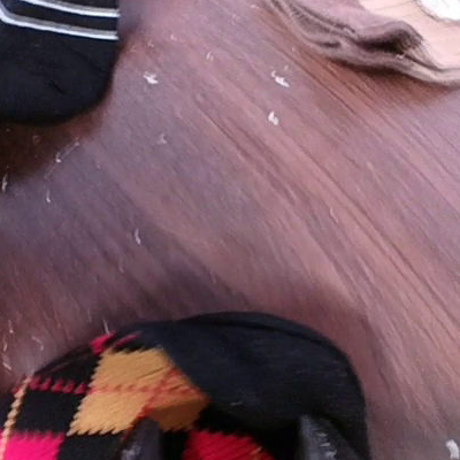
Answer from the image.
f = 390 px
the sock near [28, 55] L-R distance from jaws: left 0.077 m
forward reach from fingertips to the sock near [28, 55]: 0.080 m
